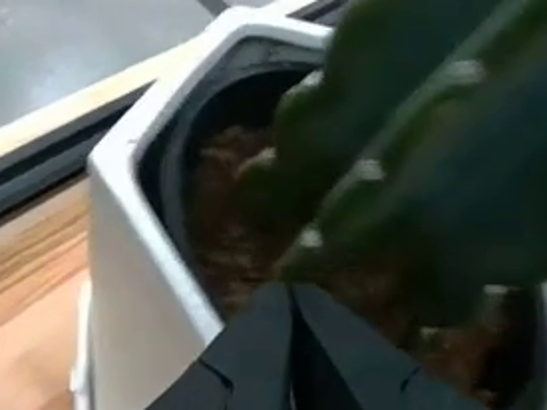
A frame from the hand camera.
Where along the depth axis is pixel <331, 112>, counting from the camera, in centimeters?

14.9 cm

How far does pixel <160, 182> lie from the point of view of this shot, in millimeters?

150 mm

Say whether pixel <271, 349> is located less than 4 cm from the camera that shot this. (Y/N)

N

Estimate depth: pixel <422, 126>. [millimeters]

122 mm

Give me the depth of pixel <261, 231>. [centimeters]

16.7 cm

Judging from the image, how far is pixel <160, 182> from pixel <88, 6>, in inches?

64.8 in

